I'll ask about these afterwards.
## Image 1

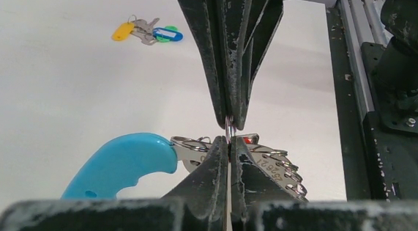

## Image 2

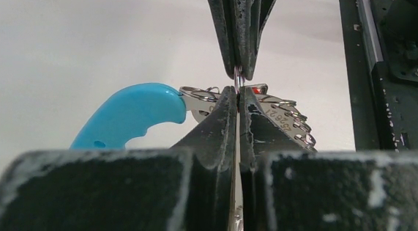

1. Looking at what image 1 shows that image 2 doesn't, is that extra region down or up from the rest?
up
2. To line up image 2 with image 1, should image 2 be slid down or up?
down
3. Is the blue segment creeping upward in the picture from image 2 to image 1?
no
